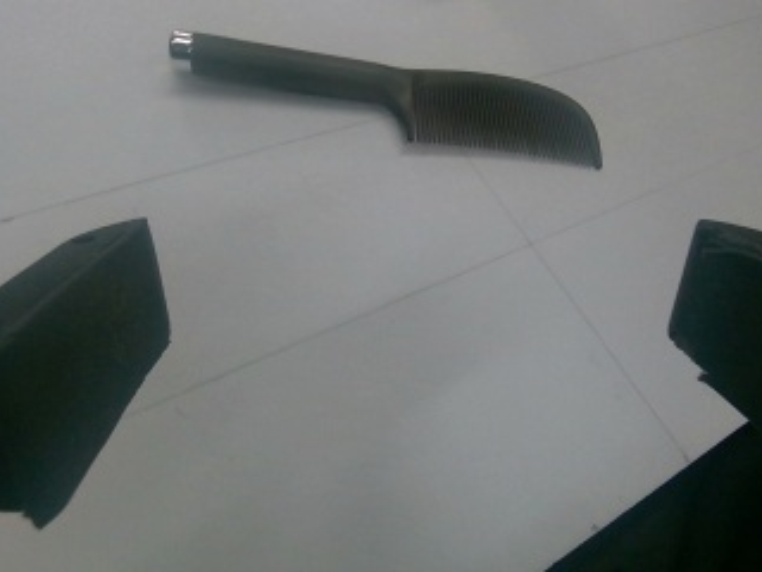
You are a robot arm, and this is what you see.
Input: For the dark brown plastic comb at (x=458, y=108), the stationary target, which direction must the handle at (x=246, y=63) be moved horizontally in the image?
Output: right
Input: Is the handle at (x=246, y=63) too wide for gripper fingers that max out at 3cm? Yes or no?
Output: No.
